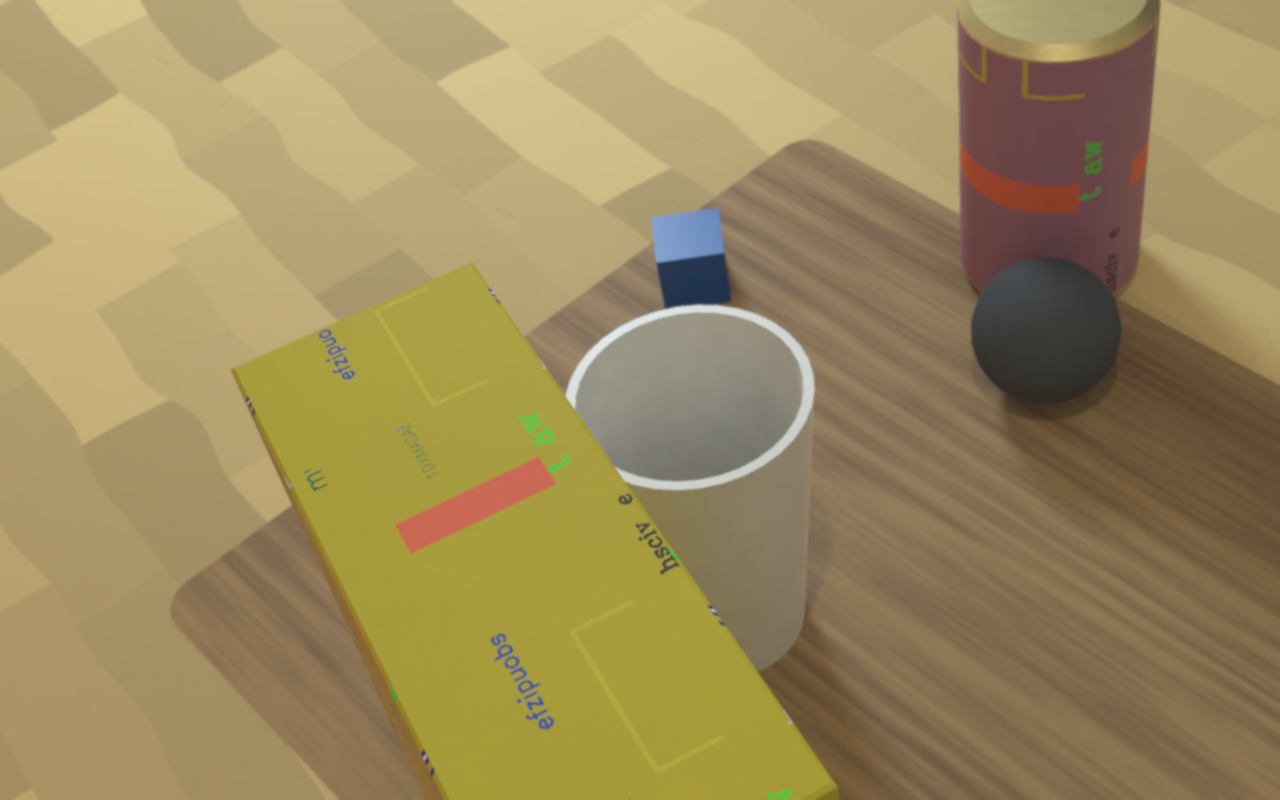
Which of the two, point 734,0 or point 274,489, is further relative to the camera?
point 734,0

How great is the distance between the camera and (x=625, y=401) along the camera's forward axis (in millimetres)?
534

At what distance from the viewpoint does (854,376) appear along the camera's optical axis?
64.2 centimetres

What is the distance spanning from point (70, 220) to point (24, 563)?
19.6 cm

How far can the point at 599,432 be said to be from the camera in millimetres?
525

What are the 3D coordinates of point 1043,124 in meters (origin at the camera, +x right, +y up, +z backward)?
(0.134, 0.092, -0.581)

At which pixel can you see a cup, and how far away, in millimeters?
(709, 424), 552 millimeters

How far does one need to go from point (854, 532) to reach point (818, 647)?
1.90 inches

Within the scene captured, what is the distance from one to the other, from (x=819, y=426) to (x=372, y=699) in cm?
18.4

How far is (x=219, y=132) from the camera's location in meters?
0.804

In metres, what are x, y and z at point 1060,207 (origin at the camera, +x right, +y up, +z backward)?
(0.146, 0.067, -0.606)

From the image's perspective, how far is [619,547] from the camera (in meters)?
0.323

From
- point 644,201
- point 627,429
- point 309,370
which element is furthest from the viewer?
point 644,201

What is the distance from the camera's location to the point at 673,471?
0.562 meters

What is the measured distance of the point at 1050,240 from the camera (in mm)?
618

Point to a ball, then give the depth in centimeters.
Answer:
[1045,330], 58.4 centimeters

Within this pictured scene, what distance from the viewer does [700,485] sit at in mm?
476

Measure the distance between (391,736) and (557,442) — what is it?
251 mm

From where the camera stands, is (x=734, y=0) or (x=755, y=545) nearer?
(x=755, y=545)
